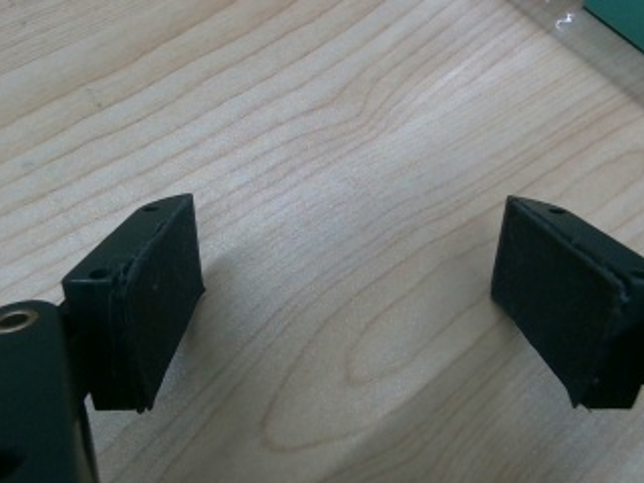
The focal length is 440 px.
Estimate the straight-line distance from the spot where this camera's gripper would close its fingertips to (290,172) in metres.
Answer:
0.022

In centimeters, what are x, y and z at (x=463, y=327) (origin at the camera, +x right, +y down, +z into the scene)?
(3.3, 2.0, 10.1)

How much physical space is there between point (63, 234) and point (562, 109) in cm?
14.3

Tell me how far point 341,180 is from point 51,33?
0.106 m

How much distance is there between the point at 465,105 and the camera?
129 mm

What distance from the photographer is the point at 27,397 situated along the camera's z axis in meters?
0.051

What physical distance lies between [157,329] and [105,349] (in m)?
0.010

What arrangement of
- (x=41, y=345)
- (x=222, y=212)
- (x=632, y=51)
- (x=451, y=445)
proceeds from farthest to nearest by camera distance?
(x=632, y=51), (x=222, y=212), (x=451, y=445), (x=41, y=345)

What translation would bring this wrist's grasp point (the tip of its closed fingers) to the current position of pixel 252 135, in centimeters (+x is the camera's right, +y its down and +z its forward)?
(-2.4, -2.5, 1.5)

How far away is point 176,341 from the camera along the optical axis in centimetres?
8.1

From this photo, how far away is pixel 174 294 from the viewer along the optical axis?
8.2 cm

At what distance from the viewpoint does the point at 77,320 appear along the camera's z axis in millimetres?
65

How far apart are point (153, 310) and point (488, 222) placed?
83mm

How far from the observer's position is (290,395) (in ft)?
0.310

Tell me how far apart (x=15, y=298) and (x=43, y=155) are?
0.041m

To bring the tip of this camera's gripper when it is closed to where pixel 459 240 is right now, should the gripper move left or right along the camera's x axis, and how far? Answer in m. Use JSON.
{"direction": "right", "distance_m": 0.030}

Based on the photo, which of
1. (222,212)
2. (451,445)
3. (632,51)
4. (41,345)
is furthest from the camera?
(632,51)

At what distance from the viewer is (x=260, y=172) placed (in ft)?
0.387

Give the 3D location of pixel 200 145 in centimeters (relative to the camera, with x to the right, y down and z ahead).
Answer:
(-3.4, -2.6, 12.1)

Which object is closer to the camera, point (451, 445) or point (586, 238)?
point (586, 238)

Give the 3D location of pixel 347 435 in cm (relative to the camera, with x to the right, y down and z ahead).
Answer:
(0.5, 4.1, 9.1)

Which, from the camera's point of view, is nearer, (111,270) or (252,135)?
(111,270)

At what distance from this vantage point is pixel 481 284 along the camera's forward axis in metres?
0.106

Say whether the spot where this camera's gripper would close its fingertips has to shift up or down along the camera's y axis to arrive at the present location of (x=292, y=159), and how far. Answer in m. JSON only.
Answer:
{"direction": "up", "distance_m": 0.018}

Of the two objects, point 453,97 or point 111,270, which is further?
point 453,97

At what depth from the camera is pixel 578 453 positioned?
90 millimetres

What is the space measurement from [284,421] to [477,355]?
0.045m
